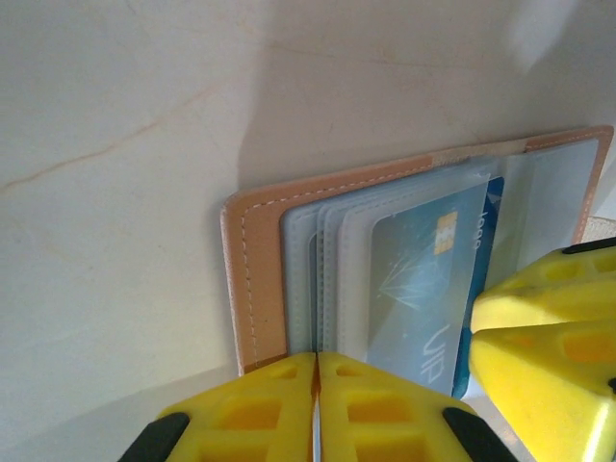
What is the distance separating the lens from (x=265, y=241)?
7.5 cm

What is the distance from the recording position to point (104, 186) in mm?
61

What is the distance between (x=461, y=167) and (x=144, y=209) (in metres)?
0.080

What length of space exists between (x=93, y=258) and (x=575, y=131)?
0.158m

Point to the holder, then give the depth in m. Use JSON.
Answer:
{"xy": [258, 279], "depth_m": 0.077}

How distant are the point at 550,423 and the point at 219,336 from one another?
3.06 inches

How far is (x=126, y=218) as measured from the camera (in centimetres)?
6.5

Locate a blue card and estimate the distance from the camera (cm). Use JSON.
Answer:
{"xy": [423, 270], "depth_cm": 10.0}

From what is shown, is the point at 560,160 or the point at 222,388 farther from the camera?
the point at 560,160

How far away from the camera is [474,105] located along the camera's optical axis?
4.14 inches

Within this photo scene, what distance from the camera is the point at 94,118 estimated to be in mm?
57

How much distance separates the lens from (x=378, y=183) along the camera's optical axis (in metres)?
0.089

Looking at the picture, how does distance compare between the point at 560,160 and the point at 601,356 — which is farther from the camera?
the point at 560,160

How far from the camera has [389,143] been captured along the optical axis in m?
0.092

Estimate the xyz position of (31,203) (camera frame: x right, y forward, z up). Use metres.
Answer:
(-0.042, 0.057, 0.004)

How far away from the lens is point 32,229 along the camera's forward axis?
58mm

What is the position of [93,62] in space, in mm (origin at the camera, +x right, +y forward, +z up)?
(-32, 55, 25)

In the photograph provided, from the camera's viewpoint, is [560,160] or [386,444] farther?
[560,160]

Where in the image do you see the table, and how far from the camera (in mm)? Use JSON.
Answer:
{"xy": [115, 192], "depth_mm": 63}

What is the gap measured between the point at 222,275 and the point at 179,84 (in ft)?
0.124
